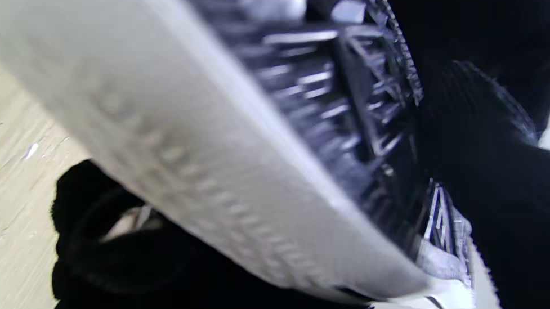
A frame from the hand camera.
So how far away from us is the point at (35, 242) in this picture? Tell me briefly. Its depth is about 21 centimeters.
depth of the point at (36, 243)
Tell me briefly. Around 21 centimeters.
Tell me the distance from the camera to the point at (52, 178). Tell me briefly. About 21 centimeters from the camera.
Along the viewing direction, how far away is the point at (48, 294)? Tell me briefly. Roughly 24 centimeters from the viewpoint.
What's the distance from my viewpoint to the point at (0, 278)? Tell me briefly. Its depth is about 18 centimeters.
